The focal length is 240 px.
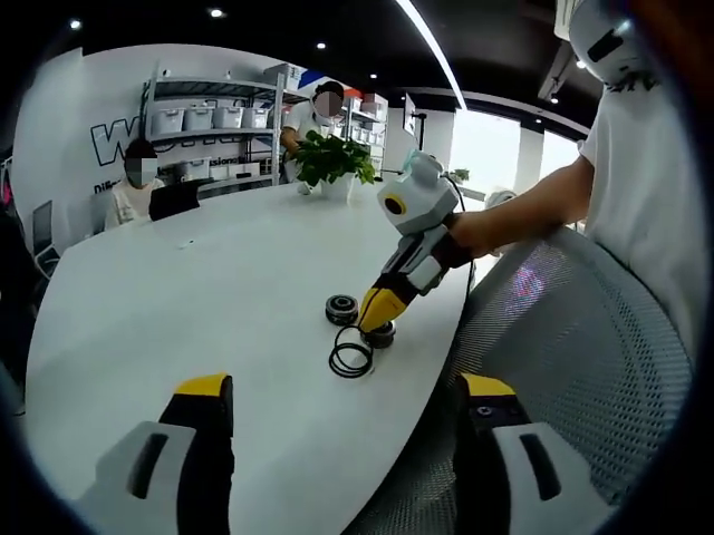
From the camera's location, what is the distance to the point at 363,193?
1.212 m

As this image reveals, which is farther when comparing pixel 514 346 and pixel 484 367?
pixel 484 367

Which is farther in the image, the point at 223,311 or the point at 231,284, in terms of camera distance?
the point at 231,284

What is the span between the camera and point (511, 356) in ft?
0.692

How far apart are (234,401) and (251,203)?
0.864 meters

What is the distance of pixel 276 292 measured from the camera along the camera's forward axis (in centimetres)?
34.1

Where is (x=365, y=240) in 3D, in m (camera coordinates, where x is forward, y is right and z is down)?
(0.568, 0.032, -0.075)

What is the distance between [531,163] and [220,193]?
6.170m

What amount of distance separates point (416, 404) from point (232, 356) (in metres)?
0.198

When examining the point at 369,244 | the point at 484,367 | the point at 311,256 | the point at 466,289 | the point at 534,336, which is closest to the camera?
the point at 534,336

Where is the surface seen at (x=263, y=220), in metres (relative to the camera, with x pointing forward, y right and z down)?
(0.673, -0.269, -0.155)

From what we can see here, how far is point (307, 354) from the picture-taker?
24.2 cm

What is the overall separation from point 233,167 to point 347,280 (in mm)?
2542

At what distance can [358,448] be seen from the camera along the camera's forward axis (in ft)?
0.499

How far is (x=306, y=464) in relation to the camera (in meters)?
0.135

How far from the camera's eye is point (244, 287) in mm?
345

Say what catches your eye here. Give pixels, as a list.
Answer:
- grey mesh chair (558, 334)

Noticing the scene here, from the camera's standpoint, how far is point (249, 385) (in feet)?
0.643
